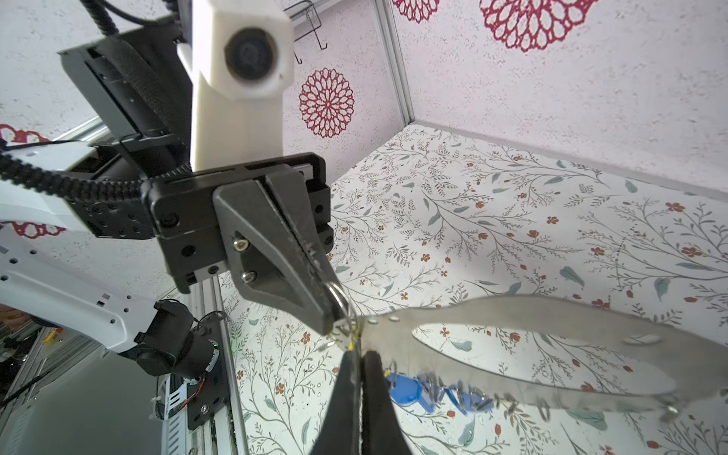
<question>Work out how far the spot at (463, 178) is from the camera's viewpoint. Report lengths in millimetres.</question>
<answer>562 millimetres.</answer>
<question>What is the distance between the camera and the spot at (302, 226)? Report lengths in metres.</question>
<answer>0.121 metres.</answer>
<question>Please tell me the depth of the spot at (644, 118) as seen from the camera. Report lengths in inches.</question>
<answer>15.9 inches.</answer>
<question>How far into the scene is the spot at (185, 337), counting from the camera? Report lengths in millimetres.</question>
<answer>423 millimetres.</answer>
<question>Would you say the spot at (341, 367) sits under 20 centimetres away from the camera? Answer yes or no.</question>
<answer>Yes.</answer>
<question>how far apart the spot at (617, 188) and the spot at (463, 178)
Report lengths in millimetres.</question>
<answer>246 millimetres.</answer>
